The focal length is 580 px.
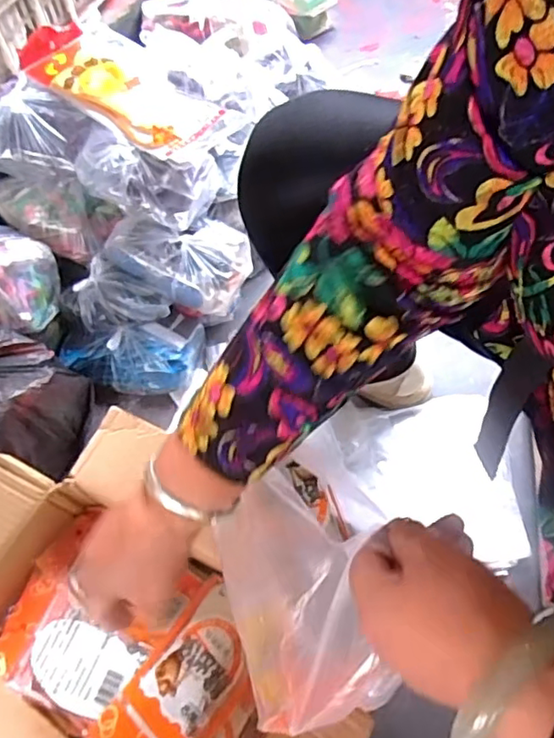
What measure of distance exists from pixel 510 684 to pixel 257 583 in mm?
277

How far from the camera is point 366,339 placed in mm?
331

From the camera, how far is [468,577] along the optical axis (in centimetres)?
26.8

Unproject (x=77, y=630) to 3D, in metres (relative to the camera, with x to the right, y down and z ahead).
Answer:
(-0.182, 0.237, 0.581)

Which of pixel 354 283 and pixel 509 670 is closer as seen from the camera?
pixel 509 670

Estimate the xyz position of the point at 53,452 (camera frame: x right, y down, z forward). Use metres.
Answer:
(-0.266, 0.096, 0.733)

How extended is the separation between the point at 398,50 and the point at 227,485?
3.643 ft

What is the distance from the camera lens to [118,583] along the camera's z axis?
0.381 metres

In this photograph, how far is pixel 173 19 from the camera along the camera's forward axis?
934 mm

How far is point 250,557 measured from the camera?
494 millimetres

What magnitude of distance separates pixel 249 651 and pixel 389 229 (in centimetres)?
34.8

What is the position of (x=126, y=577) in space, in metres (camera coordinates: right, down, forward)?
(-0.090, 0.125, 0.379)

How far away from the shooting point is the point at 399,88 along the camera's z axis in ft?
3.566

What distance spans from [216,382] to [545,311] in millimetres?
191

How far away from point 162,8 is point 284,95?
11.36 inches

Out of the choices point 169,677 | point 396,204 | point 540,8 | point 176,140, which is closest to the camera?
point 540,8

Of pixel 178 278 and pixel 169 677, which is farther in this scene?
pixel 178 278

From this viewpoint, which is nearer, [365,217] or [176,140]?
[365,217]

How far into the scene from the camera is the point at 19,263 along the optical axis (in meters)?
0.761

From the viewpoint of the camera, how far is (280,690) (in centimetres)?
44.8

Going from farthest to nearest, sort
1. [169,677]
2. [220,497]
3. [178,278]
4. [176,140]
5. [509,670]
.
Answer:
[178,278] > [176,140] > [169,677] > [220,497] > [509,670]

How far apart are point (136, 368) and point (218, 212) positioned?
9.71 inches

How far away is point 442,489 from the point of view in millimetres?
731
